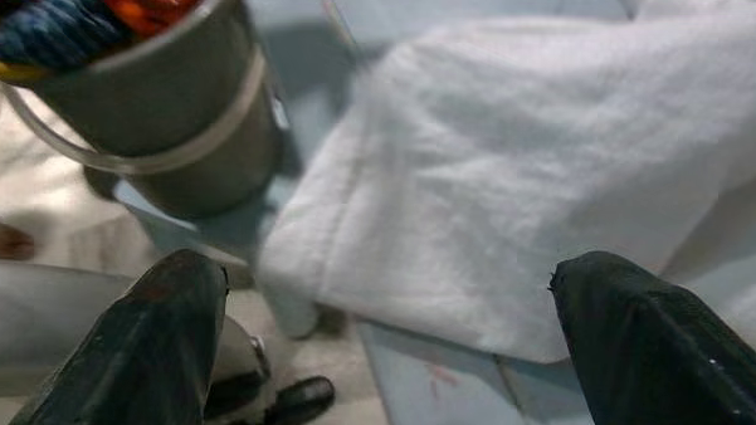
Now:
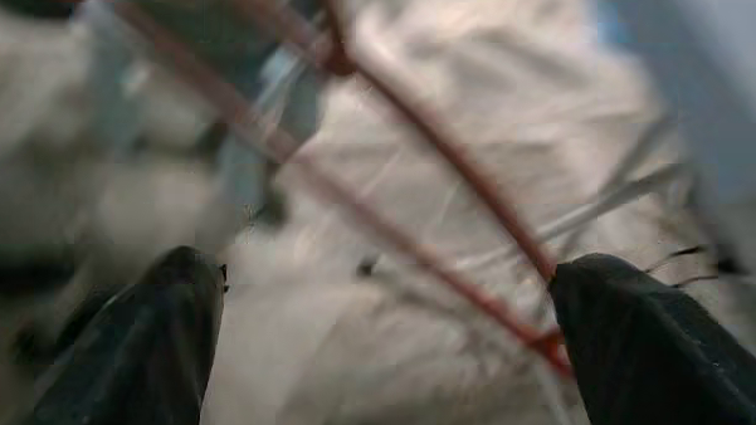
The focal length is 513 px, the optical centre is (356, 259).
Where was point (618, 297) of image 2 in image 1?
on the gripper
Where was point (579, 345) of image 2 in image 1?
on the gripper
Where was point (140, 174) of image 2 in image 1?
hidden
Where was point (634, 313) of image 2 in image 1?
on the gripper
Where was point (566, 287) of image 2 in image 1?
on the gripper
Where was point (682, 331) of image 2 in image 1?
on the gripper
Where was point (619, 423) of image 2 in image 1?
on the gripper
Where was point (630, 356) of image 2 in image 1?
on the gripper
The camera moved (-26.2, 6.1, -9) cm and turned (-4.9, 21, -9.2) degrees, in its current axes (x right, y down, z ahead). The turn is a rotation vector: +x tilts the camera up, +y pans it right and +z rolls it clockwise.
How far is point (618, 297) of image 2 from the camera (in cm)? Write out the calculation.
Match in image 1: it moves with the camera, so can't triangulate
Depth by eye: about 7.8 cm
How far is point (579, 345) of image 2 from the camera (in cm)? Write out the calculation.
Match in image 1: it moves with the camera, so can't triangulate
Depth by eye: about 9.0 cm
